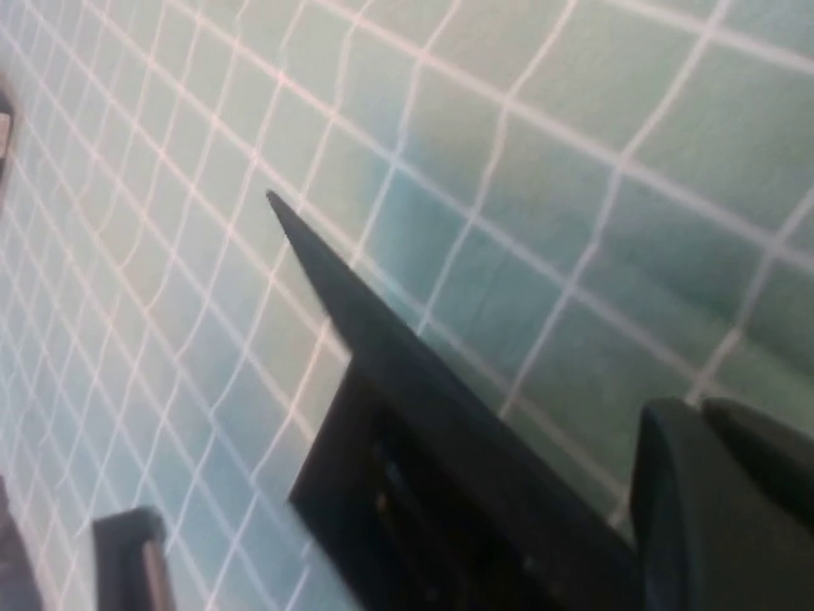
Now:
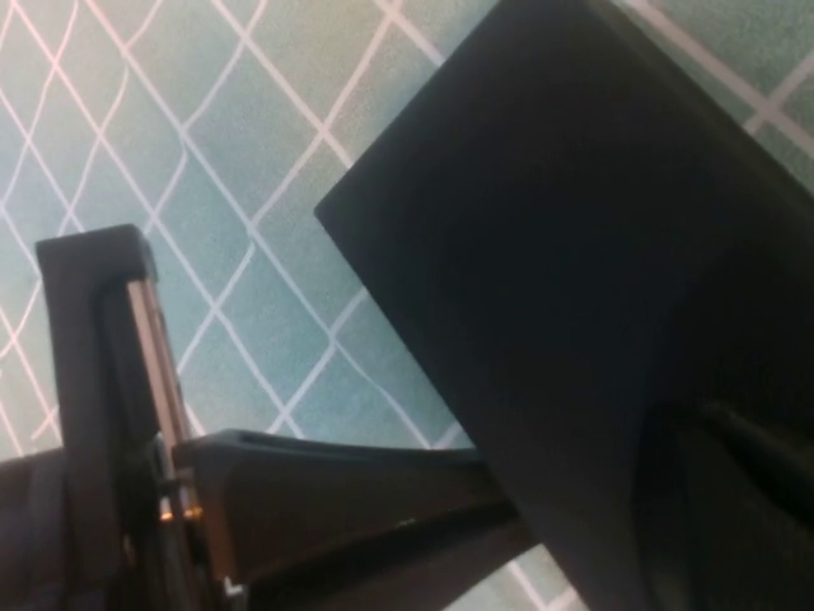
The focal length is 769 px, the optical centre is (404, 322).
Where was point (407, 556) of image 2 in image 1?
out of view
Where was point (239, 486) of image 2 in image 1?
out of view
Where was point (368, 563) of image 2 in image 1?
out of view
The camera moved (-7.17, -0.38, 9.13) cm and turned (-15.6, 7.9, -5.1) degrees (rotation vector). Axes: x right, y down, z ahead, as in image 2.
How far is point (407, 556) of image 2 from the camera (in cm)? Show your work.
Match in image 1: out of view, so can't triangulate
Estimated depth ≈ 15.4 cm
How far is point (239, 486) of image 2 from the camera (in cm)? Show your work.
Match in image 1: out of view, so can't triangulate
Estimated depth ≈ 14.8 cm
